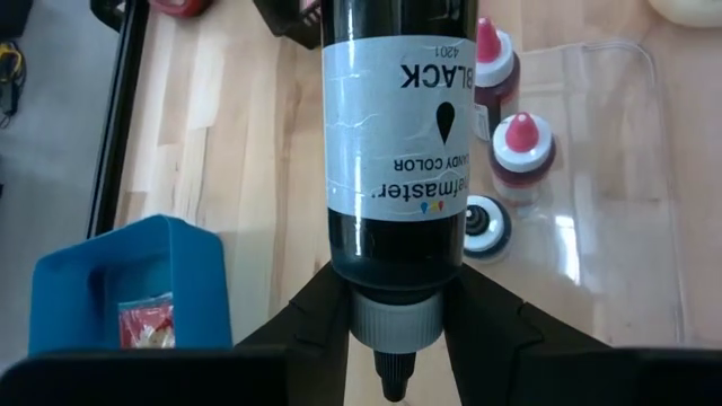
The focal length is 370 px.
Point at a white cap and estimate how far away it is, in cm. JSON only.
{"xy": [522, 134], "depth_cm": 17.1}
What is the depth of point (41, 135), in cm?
210.3
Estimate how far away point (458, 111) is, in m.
0.074
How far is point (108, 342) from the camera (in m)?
0.391
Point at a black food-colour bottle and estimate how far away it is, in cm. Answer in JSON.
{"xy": [399, 49], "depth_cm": 6.8}
